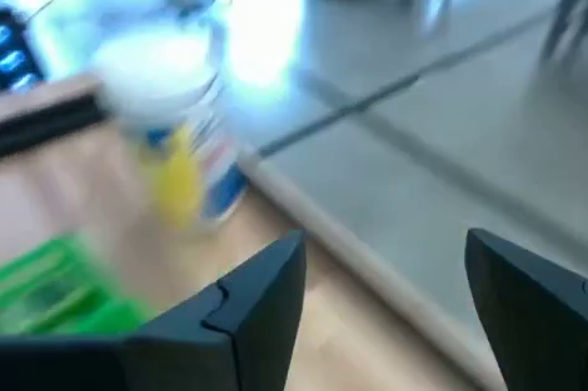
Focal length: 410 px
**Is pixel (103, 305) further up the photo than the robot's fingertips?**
No.

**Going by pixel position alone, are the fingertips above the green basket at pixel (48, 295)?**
Yes.

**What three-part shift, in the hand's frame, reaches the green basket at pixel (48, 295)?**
About 0.289 m left, 0.169 m down and 0.211 m forward.

